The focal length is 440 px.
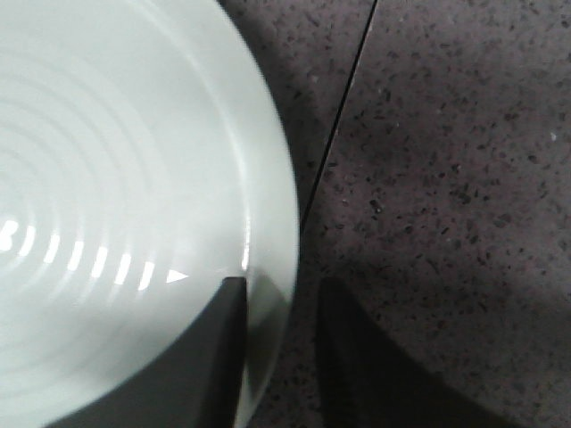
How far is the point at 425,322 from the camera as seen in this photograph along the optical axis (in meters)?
0.15

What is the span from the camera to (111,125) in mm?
138

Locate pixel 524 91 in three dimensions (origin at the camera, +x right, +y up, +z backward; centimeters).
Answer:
(8.1, 3.7, -15.0)

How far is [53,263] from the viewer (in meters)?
0.14

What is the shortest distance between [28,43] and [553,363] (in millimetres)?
199

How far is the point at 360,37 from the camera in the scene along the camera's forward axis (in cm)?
14.9

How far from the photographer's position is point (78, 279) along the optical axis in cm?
13.7

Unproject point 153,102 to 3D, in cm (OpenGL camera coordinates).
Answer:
(-4.1, 3.0, -13.8)

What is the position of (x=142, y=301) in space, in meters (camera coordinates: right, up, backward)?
(-0.043, -0.031, -0.136)

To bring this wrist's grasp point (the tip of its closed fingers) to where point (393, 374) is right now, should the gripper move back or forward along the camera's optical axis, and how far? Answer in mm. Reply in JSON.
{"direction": "back", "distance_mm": 47}

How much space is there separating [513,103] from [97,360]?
0.517 ft

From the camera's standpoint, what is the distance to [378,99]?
0.487ft

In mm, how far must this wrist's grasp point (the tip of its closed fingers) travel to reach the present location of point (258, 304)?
14

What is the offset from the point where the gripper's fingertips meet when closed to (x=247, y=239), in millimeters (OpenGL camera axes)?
(-11, 18, -17)

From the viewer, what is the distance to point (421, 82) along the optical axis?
149 mm

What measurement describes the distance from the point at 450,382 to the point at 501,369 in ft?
0.06

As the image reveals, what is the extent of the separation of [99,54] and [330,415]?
0.12 metres

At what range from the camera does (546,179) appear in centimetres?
15.0

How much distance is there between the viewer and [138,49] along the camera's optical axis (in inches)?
5.41

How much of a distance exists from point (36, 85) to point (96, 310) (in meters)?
0.07

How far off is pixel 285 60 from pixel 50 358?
0.12 meters

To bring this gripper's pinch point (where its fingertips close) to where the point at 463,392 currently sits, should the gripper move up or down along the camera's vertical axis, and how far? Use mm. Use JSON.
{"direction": "down", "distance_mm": 34}
